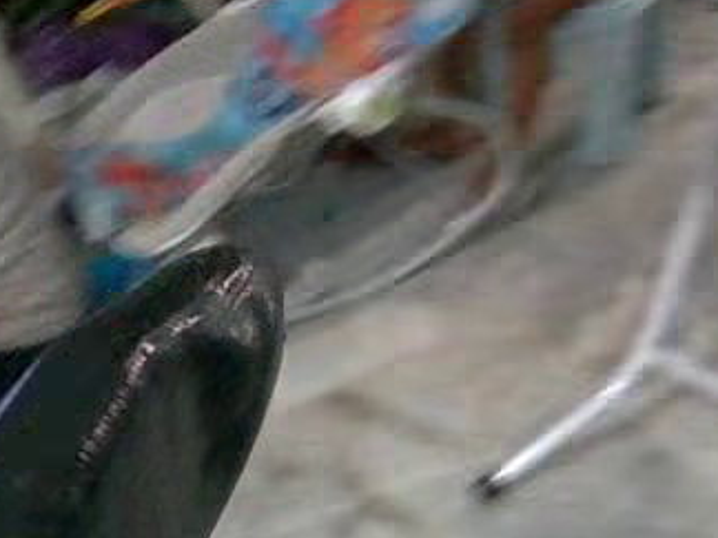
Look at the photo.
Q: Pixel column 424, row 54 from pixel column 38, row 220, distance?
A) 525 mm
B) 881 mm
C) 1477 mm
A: A
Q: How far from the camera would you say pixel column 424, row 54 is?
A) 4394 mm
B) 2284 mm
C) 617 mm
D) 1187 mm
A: D
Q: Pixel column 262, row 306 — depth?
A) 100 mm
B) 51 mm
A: A
